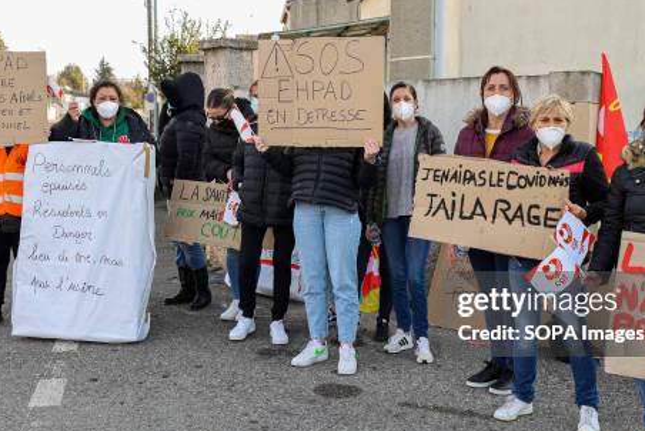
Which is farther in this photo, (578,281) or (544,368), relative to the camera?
(544,368)

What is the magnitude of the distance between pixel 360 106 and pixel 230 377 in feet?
6.04

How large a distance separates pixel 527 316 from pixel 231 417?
165 centimetres

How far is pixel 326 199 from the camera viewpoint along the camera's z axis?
4830mm

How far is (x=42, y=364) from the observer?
16.5ft

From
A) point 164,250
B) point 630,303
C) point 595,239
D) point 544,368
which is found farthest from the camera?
point 164,250

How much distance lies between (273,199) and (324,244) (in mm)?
541

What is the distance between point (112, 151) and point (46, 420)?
212 centimetres

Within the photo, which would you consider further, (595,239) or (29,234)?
(29,234)

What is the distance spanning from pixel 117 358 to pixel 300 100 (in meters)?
2.08

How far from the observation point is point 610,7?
31.2 feet

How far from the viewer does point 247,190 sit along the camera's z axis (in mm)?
5370

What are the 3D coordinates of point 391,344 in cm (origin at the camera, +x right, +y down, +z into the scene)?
(48, 90, 537)

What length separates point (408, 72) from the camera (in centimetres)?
1091

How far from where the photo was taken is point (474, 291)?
592cm

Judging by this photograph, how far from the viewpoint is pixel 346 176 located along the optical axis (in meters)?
4.88

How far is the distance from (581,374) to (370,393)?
1.25 m

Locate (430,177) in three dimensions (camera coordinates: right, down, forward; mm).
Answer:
(633, -222, 4540)

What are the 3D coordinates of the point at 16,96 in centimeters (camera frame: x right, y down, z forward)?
(-218, -85, 567)

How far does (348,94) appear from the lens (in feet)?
15.4

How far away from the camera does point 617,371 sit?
352 centimetres

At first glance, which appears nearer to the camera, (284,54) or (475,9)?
(284,54)

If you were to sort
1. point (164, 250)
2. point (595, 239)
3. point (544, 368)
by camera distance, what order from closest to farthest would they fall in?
point (595, 239)
point (544, 368)
point (164, 250)
